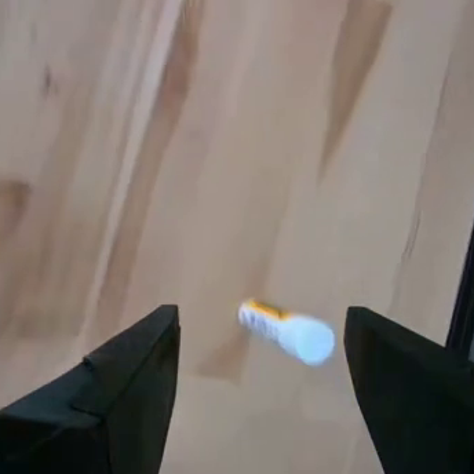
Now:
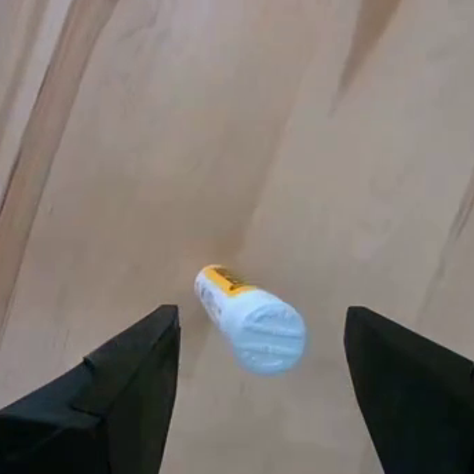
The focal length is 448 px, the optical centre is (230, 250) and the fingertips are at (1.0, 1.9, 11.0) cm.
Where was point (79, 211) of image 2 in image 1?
[157, 272]
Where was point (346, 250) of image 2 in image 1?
[331, 280]
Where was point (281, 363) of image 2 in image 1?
[317, 359]
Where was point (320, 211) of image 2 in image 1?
[314, 254]
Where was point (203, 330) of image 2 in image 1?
[245, 344]
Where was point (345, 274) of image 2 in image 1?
[334, 296]
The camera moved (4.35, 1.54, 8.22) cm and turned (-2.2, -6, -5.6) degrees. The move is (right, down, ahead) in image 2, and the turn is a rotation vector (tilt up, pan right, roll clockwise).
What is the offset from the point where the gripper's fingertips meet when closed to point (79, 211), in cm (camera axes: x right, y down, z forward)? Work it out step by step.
Same point in image 1: (157, 272)
Lens distortion: small
Corrected for the turn = (157, 272) rotated by (2.2, 6, 5.6) degrees = (204, 250)
Disparity in x = 204 - 79 = 125 px
Pixels from centre = 204 - 230 = -26 px
Depth = (focal length * move right - pixels from centre * move ahead) / disparity = (448 * 4.35 - (-26) * 8.22) / 125 = (1948.8 - (-213.72)) / 125 = 2162.52 / 125 = 17.3 cm
Right of the camera = (x - centre x) * depth / focal length = (79 - 230) * 17.3 / 448 = -5.8 cm
Down from the camera = (y - centre y) * depth / focal length = (211 - 250) * 17.3 / 448 = -1.5 cm
Offset = (right, down, depth) - fingertips = (-5.8, -1.5, 17.3) - (1.0, 1.9, 11.0) = (-6.8, -3.4, 6.3) cm
Is that point where the fingertips would close? no
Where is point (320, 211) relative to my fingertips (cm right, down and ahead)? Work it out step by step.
Same point in image 1: (314, 254)
Lens distortion: small
Corrected for the turn = (314, 254) rotated by (2.2, 6, 5.6) degrees = (364, 247)
Disparity in x = 364 - 320 = 44 px
Pixels from centre = 364 - 230 = 134 px
Depth = (focal length * move right - pixels from centre * move ahead) / disparity = (448 * 4.35 - 134 * 8.22) / 44 = (1948.8 - 1101.48) / 44 = 847.32 / 44 = 19.3 cm
Right of the camera = (x - centre x) * depth / focal length = (320 - 230) * 19.3 / 448 = 3.9 cm
Down from the camera = (y - centre y) * depth / focal length = (211 - 250) * 19.3 / 448 = -1.7 cm
Offset = (right, down, depth) - fingertips = (3.9, -1.7, 19.3) - (1.0, 1.9, 11.0) = (2.9, -3.6, 8.3) cm
Is that point where the fingertips would close? no
